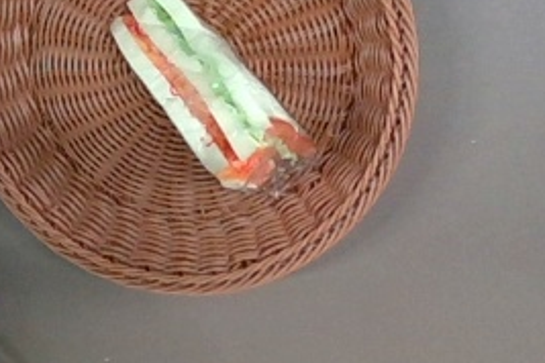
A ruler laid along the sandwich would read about 0.155 m.
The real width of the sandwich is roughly 0.053 m.
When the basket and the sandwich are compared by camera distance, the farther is the basket.
